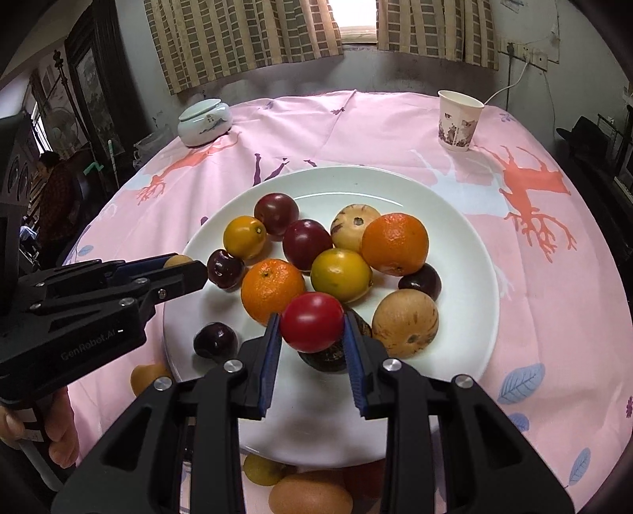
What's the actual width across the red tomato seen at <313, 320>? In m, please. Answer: 0.030 m
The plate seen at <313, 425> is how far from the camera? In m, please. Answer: 0.121 m
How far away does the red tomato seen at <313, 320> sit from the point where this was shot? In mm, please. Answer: 106 mm
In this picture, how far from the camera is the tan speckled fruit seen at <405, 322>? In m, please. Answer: 0.123 m
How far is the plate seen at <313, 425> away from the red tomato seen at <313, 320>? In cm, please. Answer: 7.5 cm
